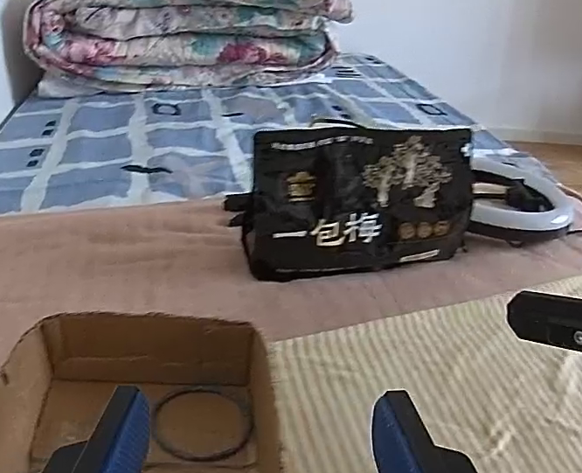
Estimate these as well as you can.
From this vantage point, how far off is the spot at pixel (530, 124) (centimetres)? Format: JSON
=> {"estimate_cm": 202.7}
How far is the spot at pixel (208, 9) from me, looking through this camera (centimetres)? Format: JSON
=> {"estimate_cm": 111.3}
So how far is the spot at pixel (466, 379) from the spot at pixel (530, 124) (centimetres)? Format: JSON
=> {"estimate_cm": 190.3}
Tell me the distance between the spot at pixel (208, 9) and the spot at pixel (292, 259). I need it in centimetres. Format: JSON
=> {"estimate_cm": 81.0}
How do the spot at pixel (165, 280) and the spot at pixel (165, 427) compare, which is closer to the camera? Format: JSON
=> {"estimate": "spot at pixel (165, 427)"}
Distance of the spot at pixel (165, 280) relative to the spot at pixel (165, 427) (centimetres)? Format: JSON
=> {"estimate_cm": 19.6}
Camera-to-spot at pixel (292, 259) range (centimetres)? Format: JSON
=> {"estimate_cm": 52.4}
